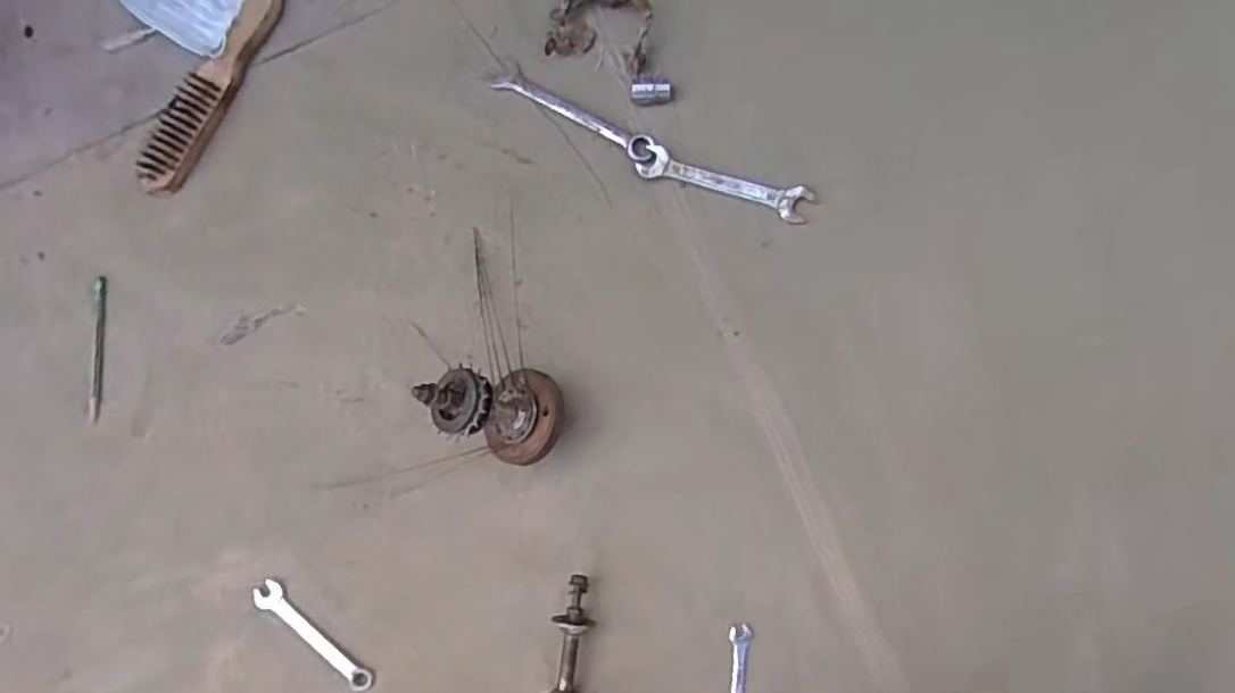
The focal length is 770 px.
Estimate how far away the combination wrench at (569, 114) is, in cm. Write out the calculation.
Edge pixels: (496, 77), (630, 139)
Physical size parallel to the image plane ≈ 15.0 cm
Size in the image = √((630 - 496)² + (139 - 77)²) = 148 px
Depth = focal length × physical size / size in the image = 770 × 15.0 / 148 = 78.0 cm
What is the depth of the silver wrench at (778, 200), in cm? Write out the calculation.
Edge pixels: (628, 143), (813, 201)
Physical size parallel to the image plane ≈ 19.2 cm
Size in the image = √((813 - 628)² + (201 - 143)²) = 194 px
Depth = focal length × physical size / size in the image = 770 × 19.2 / 194 = 76.2 cm
